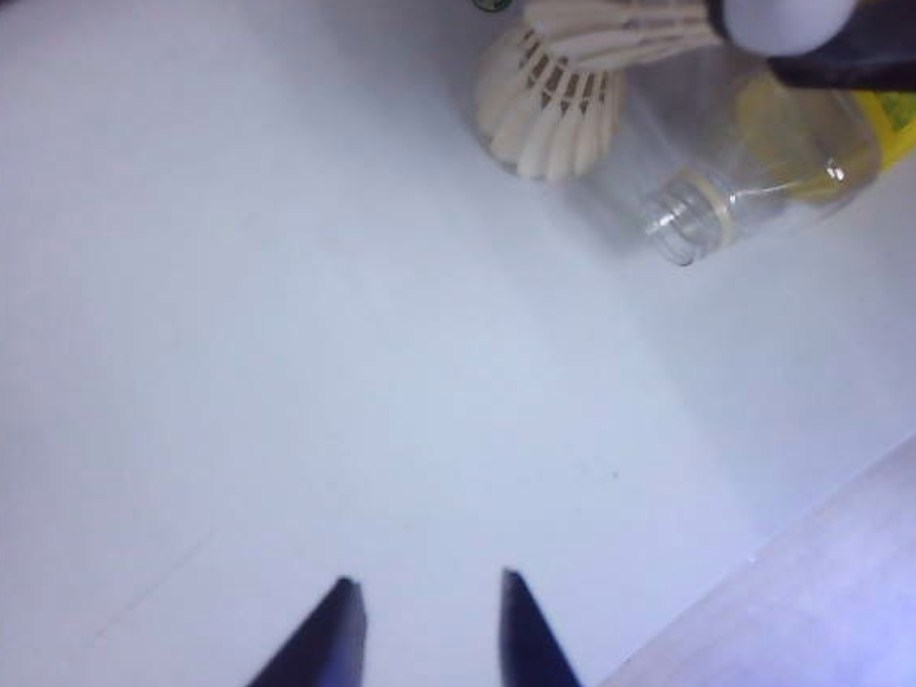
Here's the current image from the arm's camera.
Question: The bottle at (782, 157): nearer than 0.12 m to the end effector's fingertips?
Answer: No.

